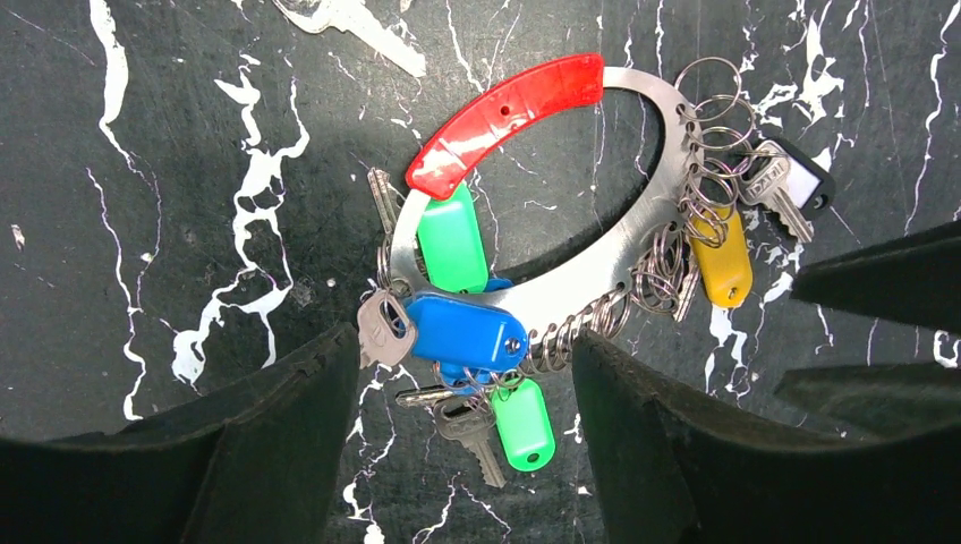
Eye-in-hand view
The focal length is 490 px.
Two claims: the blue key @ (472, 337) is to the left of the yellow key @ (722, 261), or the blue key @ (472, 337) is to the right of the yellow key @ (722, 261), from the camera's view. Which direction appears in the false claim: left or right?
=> right
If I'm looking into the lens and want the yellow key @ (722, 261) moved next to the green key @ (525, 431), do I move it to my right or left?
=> right
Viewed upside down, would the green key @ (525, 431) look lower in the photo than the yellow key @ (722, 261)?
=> no
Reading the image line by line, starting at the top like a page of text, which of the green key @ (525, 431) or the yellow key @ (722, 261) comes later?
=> the green key
